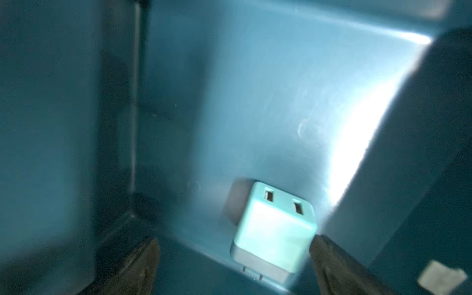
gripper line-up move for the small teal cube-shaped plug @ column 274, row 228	2.2 cm to the right, 1.1 cm up
